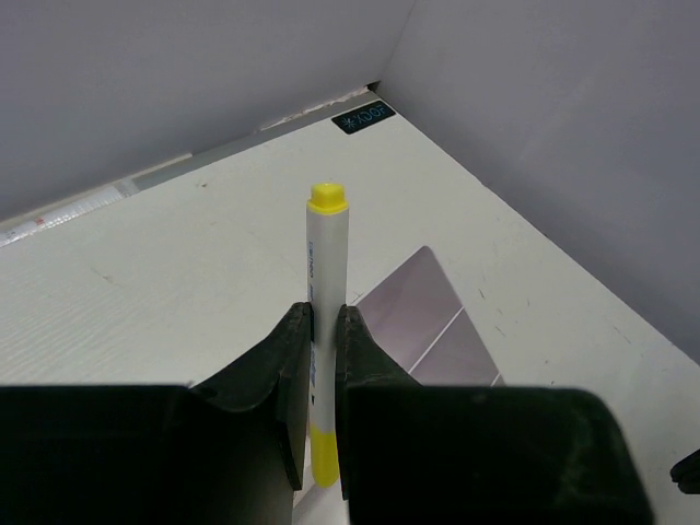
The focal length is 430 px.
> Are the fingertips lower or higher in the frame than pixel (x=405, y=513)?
Higher
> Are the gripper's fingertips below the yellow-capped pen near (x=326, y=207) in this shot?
Yes
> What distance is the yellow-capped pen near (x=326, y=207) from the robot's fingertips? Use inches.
Roughly 1.6 inches
